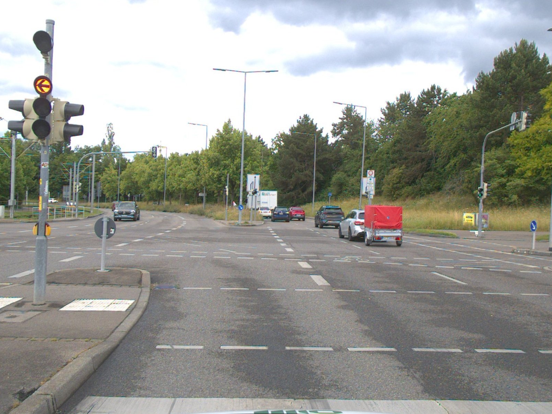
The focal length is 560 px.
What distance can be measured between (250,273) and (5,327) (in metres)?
6.37

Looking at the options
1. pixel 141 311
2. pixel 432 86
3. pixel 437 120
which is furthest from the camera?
pixel 432 86

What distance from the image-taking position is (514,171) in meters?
50.6

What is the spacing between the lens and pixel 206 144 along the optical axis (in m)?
72.1

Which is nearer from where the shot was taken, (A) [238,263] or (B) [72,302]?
(B) [72,302]

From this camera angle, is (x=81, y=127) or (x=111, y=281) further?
(x=111, y=281)

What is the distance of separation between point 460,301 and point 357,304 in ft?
6.01

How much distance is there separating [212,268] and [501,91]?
49917mm

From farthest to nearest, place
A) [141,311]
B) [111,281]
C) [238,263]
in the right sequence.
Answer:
[238,263] > [111,281] > [141,311]

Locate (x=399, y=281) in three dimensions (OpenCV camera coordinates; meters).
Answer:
(2.59, 1.48, 11.70)

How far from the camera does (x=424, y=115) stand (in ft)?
238

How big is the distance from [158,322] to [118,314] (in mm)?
556

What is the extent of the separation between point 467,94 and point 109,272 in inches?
2512

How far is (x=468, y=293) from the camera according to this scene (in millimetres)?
10031

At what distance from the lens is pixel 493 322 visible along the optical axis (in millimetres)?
7648

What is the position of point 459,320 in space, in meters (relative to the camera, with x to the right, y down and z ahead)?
(2.53, 1.49, 7.71)

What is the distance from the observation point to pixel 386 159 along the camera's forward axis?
79882 millimetres

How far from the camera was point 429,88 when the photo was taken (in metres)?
71.3

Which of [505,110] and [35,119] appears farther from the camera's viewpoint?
[505,110]

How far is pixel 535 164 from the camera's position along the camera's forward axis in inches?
1875

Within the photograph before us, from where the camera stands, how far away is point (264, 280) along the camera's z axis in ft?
36.9

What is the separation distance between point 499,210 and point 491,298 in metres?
38.5

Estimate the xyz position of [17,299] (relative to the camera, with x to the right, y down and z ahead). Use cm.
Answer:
(-385, 132, 824)
